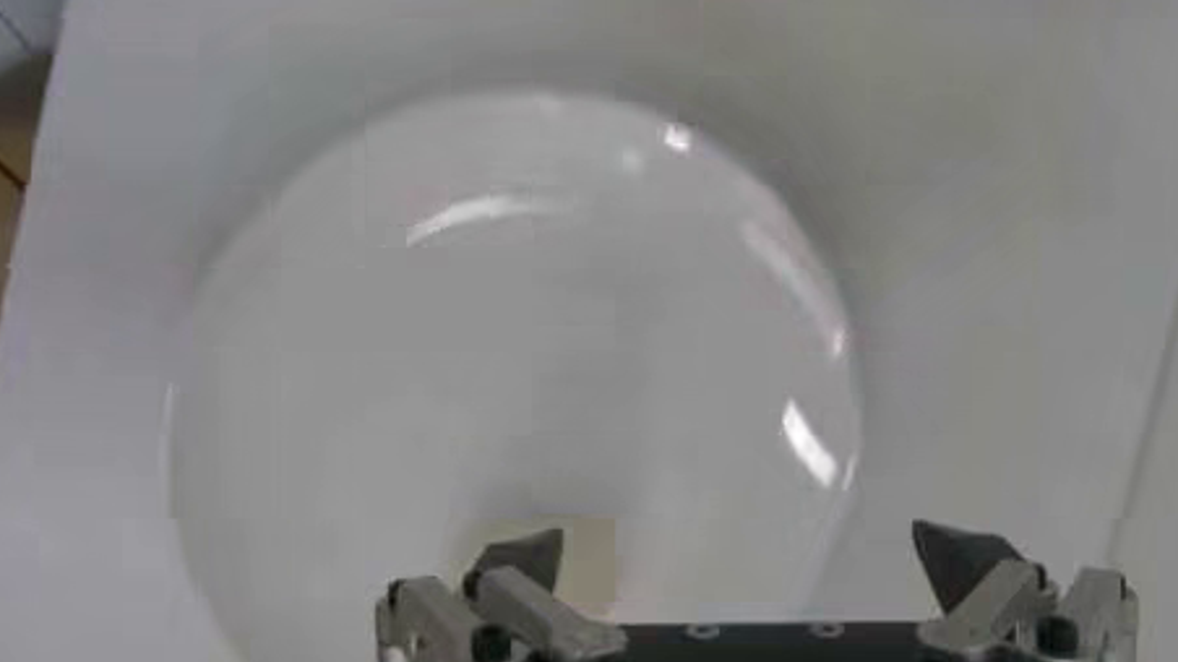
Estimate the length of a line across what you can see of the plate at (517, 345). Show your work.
Real size ≈ 30.6 cm
Edges: (175, 493), (834, 287)
Apparent size = sqrt((834 - 175)^2 + (493 - 287)^2) = 690 px
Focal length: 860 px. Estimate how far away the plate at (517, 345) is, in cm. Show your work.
Depth = focal length * real size / apparent size = 860 * 30.6 / 690 = 38.1 cm
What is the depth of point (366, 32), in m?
0.37
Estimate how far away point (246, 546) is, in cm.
36.7
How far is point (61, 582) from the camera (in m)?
0.35
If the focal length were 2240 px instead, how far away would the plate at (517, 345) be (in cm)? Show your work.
Depth = focal length * real size / apparent size = 2240 * 30.6 / 690 = 99.3 cm
